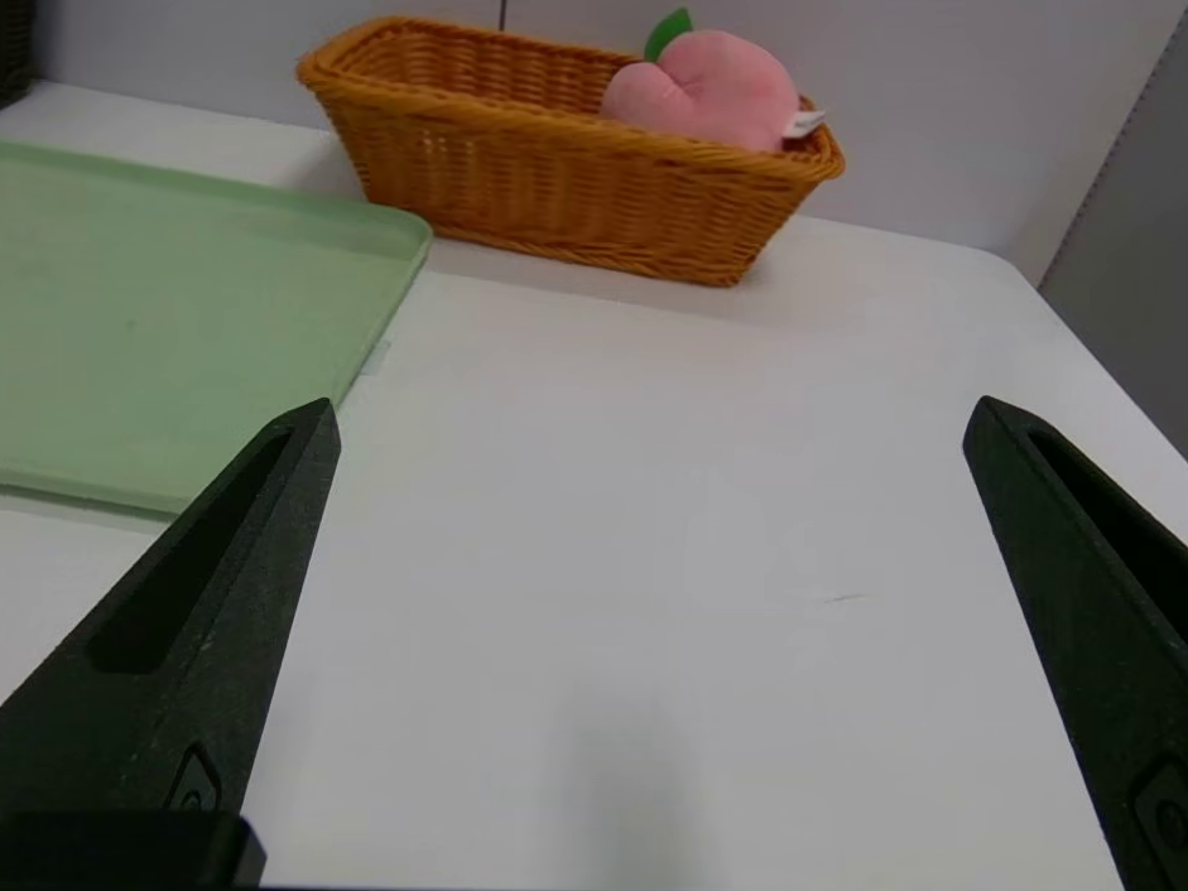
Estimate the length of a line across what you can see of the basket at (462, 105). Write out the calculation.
Real size ≈ 25.3 cm
Edges: (323, 108), (806, 196)
Size in pixels = sqrt((806 - 323)^2 + (196 - 108)^2) = 491 px
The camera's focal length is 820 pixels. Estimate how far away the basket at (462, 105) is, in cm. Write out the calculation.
Distance from the camera = focal length * real size / size in pixels = 820 * 25.3 / 491 = 42.3 cm
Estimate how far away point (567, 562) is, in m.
0.279
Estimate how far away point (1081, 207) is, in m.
0.591
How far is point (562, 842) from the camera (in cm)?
20.0
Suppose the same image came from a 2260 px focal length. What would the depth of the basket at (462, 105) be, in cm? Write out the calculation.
Distance from the camera = focal length * real size / size in pixels = 2260 * 25.3 / 491 = 116.5 cm
